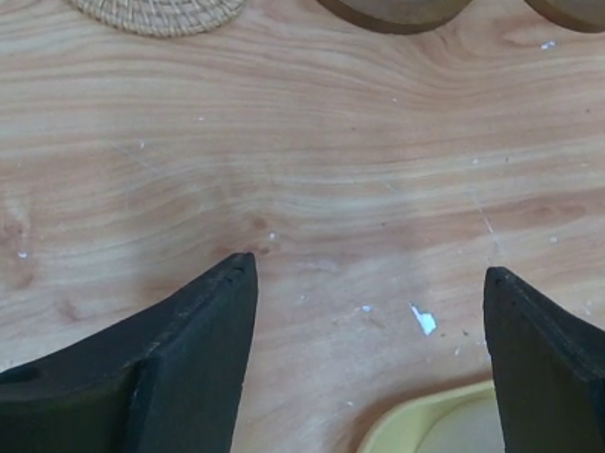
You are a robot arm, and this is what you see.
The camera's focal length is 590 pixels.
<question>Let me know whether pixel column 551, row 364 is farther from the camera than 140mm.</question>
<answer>no</answer>
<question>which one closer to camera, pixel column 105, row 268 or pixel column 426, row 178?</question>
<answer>pixel column 105, row 268</answer>
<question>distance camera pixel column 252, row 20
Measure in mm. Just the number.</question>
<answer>259</answer>
